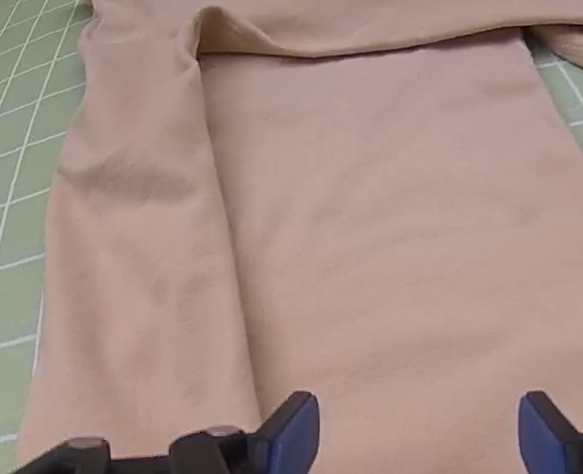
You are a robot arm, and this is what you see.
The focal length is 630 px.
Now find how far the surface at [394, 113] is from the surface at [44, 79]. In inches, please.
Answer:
Straight line: 10.2 inches.
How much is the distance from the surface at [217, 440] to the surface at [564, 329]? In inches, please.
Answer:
About 6.0 inches apart.
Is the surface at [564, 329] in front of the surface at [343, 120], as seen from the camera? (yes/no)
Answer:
Yes.
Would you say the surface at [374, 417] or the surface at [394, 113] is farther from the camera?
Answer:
The surface at [394, 113] is farther.
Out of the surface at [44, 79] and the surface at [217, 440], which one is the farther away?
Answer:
The surface at [44, 79], it's more distant.
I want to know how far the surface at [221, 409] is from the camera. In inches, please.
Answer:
Around 8.5 inches.
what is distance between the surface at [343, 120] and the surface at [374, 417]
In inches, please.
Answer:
The distance is about 5.8 inches.
